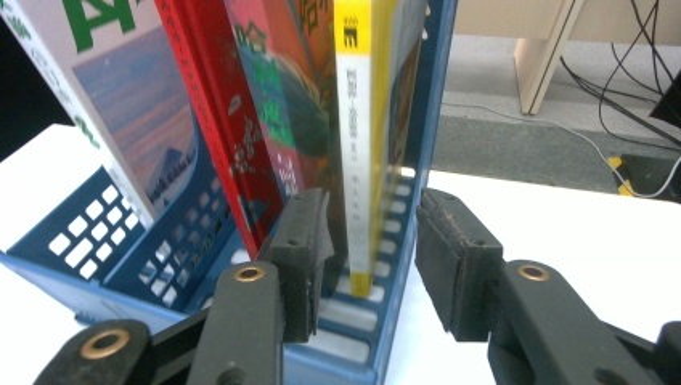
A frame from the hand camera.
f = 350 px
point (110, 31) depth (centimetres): 18.3
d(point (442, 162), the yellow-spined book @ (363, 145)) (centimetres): 123.3
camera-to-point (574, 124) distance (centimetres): 144.8
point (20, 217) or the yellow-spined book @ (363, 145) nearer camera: yellow-spined book @ (363, 145)
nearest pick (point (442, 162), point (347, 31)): point (347, 31)
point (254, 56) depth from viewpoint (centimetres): 13.7
